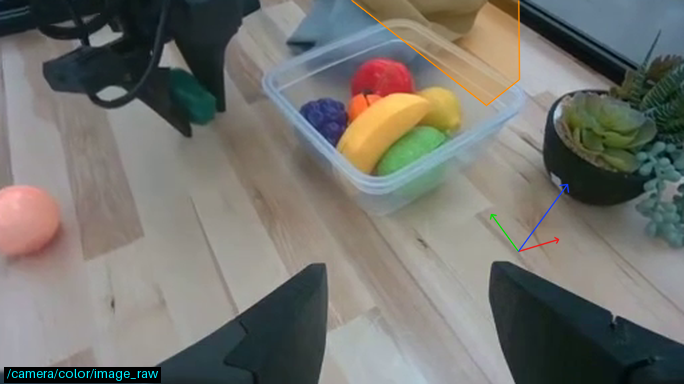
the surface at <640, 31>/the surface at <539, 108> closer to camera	surface at <539, 108>
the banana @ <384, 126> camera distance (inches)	13.1
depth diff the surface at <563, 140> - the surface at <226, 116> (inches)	-5.2
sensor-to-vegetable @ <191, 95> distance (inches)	15.2
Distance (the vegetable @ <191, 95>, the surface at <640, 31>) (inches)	98.0
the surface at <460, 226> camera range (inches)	13.7
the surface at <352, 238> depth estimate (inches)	13.6
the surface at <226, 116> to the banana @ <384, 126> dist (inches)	7.6
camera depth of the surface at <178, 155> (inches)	16.5
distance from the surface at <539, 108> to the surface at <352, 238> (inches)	9.7
